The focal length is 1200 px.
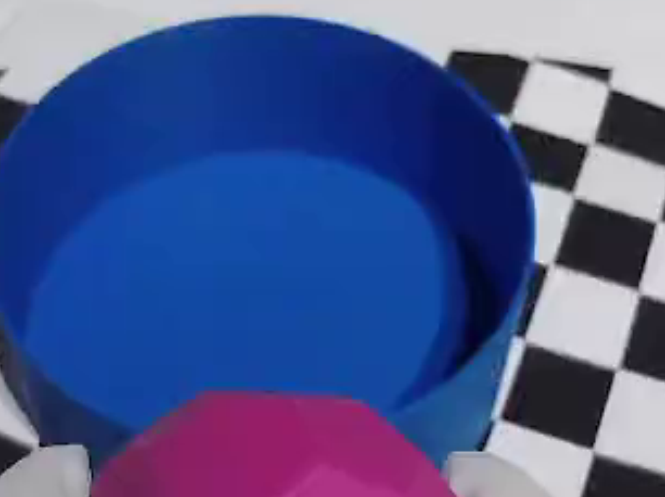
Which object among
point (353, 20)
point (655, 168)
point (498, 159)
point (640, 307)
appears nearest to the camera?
point (498, 159)

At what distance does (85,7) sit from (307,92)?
0.083m

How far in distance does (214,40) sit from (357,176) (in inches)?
1.86

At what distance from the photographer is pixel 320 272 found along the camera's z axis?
0.252m

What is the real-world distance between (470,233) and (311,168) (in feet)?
0.139

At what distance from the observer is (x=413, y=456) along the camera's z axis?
107 millimetres

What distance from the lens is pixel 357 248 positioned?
255 millimetres

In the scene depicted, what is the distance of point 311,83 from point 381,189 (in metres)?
0.029

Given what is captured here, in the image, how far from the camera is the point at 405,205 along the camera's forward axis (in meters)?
0.263

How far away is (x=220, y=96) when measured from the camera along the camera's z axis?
258 mm

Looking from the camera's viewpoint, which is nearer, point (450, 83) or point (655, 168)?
point (450, 83)

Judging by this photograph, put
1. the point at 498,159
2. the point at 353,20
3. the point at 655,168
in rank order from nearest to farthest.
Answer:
1. the point at 498,159
2. the point at 655,168
3. the point at 353,20

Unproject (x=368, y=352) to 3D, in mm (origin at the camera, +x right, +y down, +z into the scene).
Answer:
(7, 21, 239)

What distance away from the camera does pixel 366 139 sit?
263 millimetres

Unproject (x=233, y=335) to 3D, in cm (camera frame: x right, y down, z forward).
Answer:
(-2.0, 1.8, 24.1)

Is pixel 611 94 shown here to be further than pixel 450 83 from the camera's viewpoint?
Yes

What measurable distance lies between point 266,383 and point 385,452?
0.425 feet

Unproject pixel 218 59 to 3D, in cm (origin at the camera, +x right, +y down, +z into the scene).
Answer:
(-2.4, -4.0, 24.9)

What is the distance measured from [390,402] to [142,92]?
0.083 m

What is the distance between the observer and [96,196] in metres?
0.259

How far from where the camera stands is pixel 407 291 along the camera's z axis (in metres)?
0.248

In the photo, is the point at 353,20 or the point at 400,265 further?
the point at 353,20

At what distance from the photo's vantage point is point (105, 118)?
0.808 ft
